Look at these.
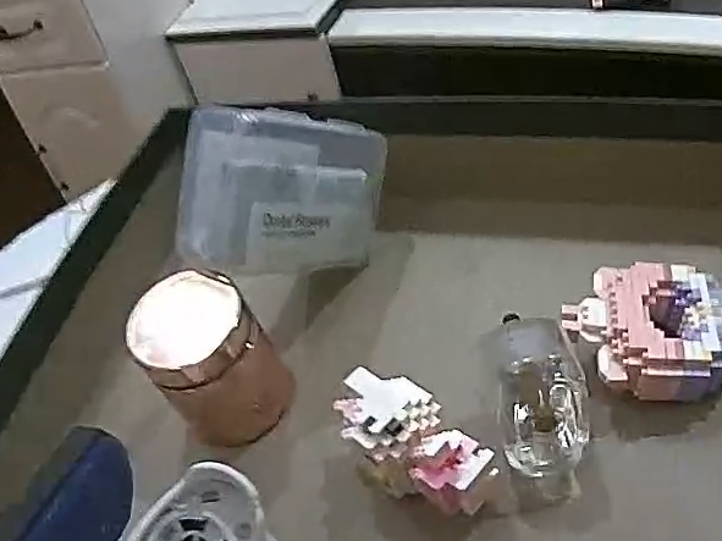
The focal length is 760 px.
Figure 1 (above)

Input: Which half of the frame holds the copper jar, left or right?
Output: left
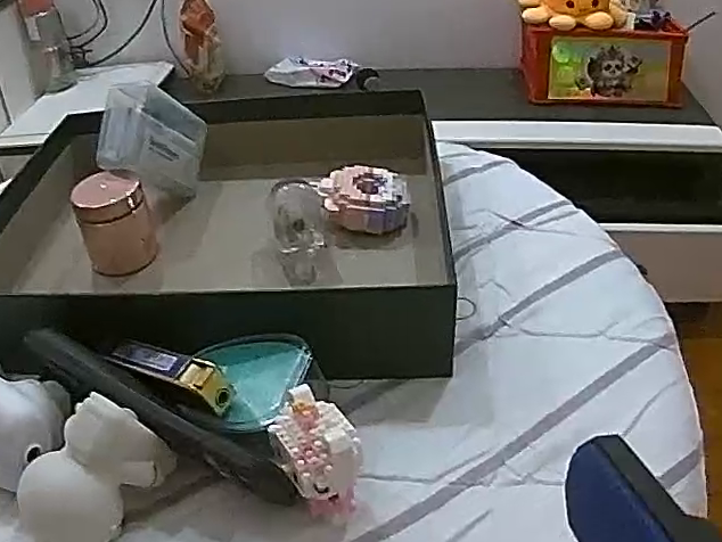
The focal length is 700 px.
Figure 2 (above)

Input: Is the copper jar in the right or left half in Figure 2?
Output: left
